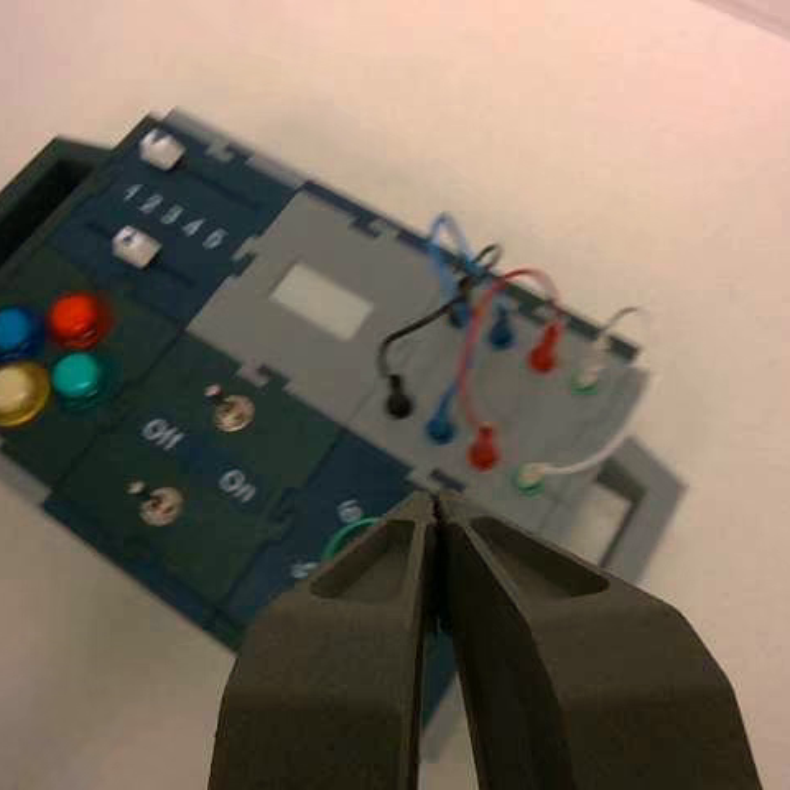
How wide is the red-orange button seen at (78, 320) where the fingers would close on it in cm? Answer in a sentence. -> The width across the red-orange button seen at (78, 320) works out to 2.9cm.
